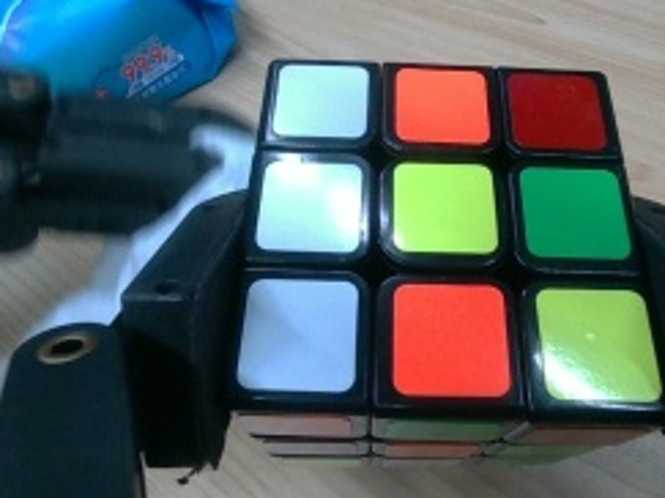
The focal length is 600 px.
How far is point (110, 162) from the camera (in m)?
0.107
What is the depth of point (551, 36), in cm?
26.4
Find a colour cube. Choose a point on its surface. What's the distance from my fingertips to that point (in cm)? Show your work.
Where the fingertips would meet: pixel (415, 242), depth ≈ 11.2 cm
Colour cube: pixel (447, 343), depth ≈ 7.7 cm
Ahead = object depth − fingertip depth = 7.7 − 11.2 = -3.5 cm
Right of the fingertips ≈ 0.1 cm
Down from the fingertips ≈ 1.1 cm
Straight-line distance = √(ahead² + right² + down²) = √((-3.5)² + 0.1² + 1.1²) = 3.7 cm
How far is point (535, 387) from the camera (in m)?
0.075
